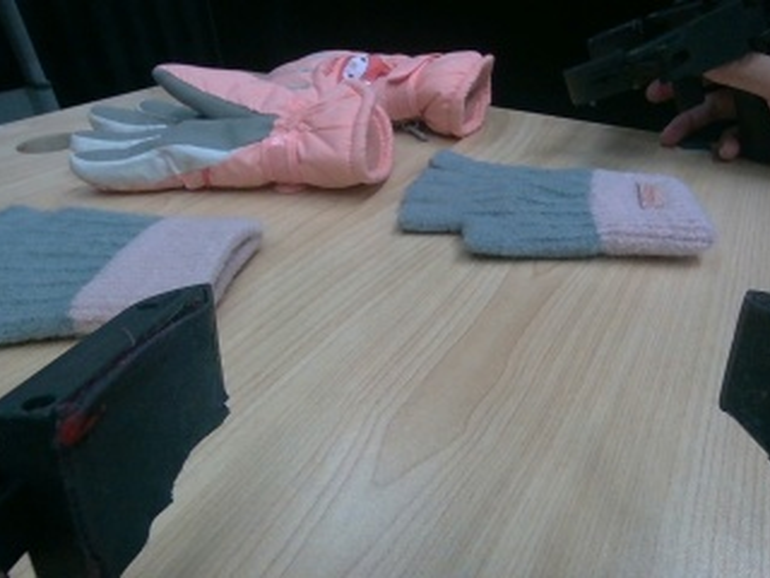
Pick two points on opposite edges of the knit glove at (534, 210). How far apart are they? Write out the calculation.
True size ≈ 15.8 cm
Edge pixels: (404, 195), (712, 231)
Size in the image = √((712 − 404)² + (231 − 195)²) = 310 px
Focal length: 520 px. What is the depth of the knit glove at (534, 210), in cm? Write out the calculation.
Depth = focal length × true size ÷ size in the image = 520 × 15.8 ÷ 310 = 26.5 cm
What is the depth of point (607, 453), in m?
0.160
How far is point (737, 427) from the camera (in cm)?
16.7
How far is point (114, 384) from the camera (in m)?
0.063
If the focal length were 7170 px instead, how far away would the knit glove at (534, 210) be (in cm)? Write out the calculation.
Depth = focal length × true size ÷ size in the image = 7170 × 15.8 ÷ 310 = 365.4 cm
